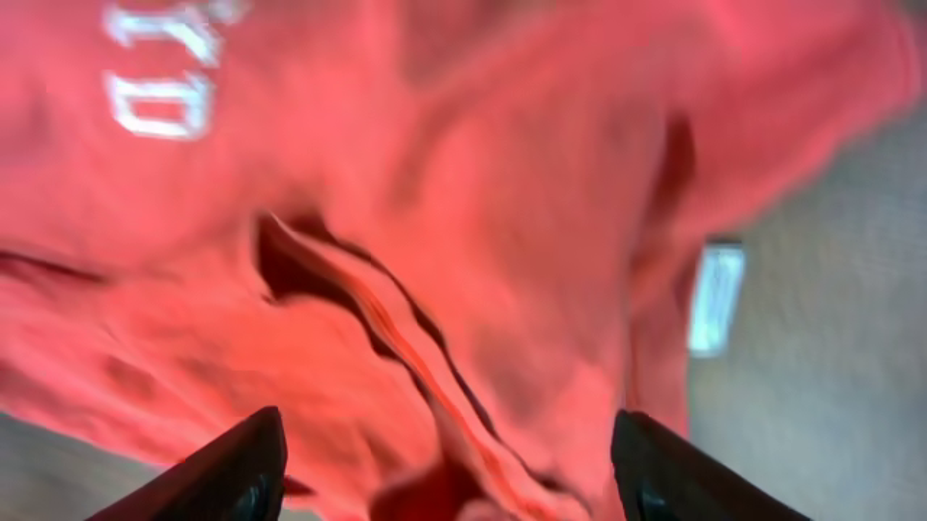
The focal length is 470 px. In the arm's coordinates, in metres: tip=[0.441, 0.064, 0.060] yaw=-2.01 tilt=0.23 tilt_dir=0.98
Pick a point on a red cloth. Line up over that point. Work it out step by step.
Red cloth: pixel (387, 259)
Where the gripper would land: (491, 329)
Offset right in the image ≈ -0.032 m
Offset up in the image ≈ 0.016 m
Image right, in the arm's axes = (cos(yaw), sin(yaw)) = (cos(-2.01), sin(-2.01)) = (-0.425, -0.905)
Image up, in the arm's axes = (-sin(yaw), cos(yaw)) = (0.905, -0.425)
Move = offset right × image right + offset up × image up = -0.032 × (-0.425, -0.905) + 0.016 × (0.905, -0.425) = (0.028, 0.022) m
New position = tip + move = (0.441, 0.064) + (0.028, 0.022) = (0.469, 0.086) m
Distance to move = √(0.028² + 0.022²) = 0.036 m
Lined up before the move (within 0.02 m)? 0.036 ≥ 0.02, so no
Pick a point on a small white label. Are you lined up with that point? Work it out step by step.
Small white label: pixel (722, 265)
Where the gripper would land: (491, 329)
Offset right in the image ≈ 0.063 m
Offset up in the image ≈ 0.015 m
Image right, in the arm's axes = (cos(yaw), sin(yaw)) = (cos(-2.01), sin(-2.01)) = (-0.425, -0.905)
Image up, in the arm's axes = (-sin(yaw), cos(yaw)) = (0.905, -0.425)
Move = offset right × image right + offset up × image up = 0.063 × (-0.425, -0.905) + 0.015 × (0.905, -0.425) = (-0.013, -0.063) m
New position = tip + move = (0.441, 0.064) + (-0.013, -0.063) = (0.428, 0.001) m
Distance to move = √((-0.013)² + (-0.063)²) = 0.064 m
Lined up (within 0.02 m)? 0.064 ≥ 0.02, so no
